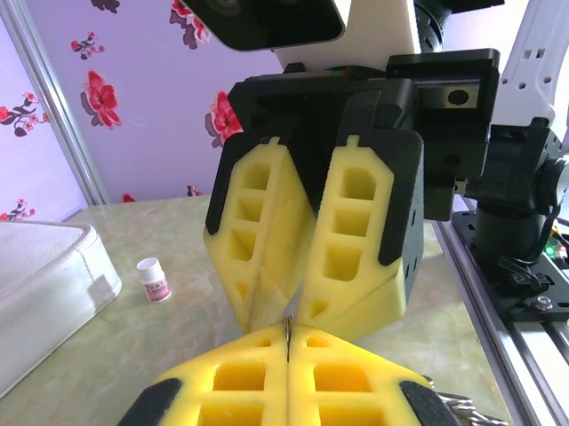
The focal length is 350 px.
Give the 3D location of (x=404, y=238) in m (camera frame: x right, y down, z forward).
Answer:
(0.032, 0.007, 0.092)

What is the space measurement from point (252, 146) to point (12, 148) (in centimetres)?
73.9

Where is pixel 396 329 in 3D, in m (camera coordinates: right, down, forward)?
(0.106, 0.111, 0.329)

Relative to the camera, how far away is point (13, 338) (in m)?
0.338

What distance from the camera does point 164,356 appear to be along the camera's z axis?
13.67 inches

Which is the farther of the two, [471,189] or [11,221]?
[11,221]

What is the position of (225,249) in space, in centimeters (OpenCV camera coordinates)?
(-1.9, 1.2, 11.4)

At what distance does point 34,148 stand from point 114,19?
0.301 metres

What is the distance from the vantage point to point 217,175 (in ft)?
0.409

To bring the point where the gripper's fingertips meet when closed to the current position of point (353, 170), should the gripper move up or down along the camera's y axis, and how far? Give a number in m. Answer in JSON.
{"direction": "up", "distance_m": 0.042}

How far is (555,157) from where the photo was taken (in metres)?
0.313

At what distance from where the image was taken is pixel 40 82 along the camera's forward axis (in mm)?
707

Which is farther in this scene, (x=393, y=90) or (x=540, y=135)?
(x=540, y=135)

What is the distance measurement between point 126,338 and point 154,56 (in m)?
0.536

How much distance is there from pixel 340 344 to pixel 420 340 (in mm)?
274

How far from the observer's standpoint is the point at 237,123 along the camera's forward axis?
70.7cm

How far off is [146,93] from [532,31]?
2.127 feet

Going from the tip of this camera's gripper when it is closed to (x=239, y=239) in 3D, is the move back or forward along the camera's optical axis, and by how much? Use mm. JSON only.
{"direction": "forward", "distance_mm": 23}

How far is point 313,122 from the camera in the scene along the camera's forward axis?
130mm

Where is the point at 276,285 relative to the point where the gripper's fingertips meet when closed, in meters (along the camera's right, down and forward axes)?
(-0.004, -0.005, 0.023)

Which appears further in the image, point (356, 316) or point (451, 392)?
point (451, 392)

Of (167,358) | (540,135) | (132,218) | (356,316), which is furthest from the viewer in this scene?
(132,218)

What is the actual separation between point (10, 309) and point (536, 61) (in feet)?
1.768

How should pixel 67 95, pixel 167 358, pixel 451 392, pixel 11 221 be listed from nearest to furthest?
1. pixel 451 392
2. pixel 167 358
3. pixel 11 221
4. pixel 67 95

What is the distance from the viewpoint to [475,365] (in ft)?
0.925

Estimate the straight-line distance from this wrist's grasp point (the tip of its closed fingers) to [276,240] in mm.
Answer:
29

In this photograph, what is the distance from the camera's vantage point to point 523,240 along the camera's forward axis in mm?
350
